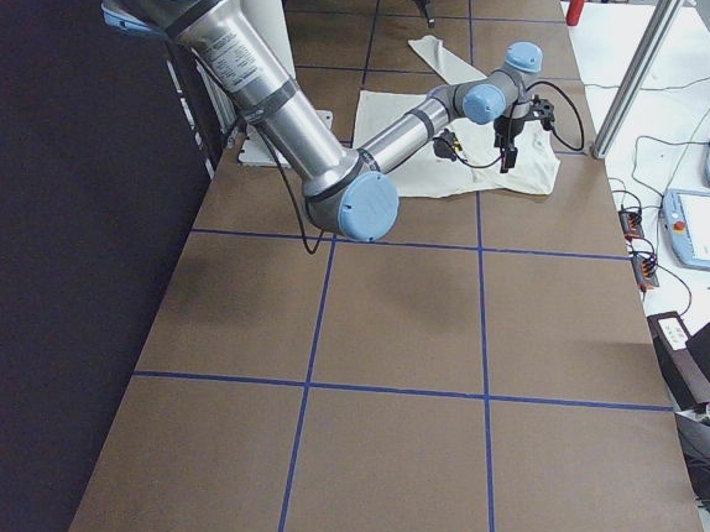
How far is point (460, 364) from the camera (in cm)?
104.8
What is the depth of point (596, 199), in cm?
133.8
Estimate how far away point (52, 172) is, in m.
0.804
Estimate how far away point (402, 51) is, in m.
1.783
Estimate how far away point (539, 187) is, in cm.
135.5
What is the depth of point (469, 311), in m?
1.124
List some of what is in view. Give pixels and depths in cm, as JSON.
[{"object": "black power adapter box", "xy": [687, 385], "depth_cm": 106.7}, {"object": "aluminium frame post", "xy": [664, 6], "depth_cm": 105.9}]
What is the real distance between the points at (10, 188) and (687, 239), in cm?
159.2
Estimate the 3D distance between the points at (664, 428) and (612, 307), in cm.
29.0
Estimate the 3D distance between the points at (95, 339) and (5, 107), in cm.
48.6
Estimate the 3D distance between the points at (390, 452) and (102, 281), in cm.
70.7
